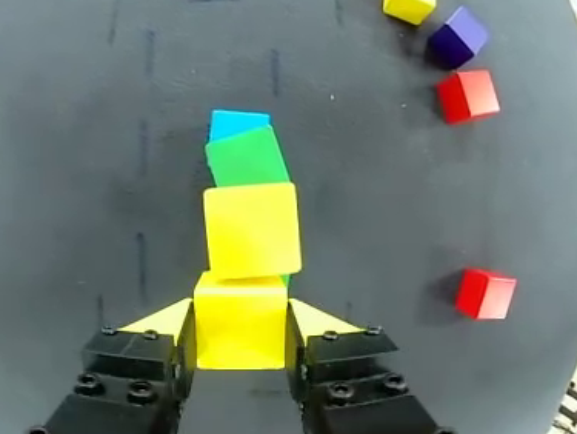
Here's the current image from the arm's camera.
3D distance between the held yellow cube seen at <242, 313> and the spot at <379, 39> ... 20 cm.
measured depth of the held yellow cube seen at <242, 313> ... 10 cm.
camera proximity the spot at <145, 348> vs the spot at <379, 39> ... The spot at <145, 348>.
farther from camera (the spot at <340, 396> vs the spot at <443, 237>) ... The spot at <443, 237>.
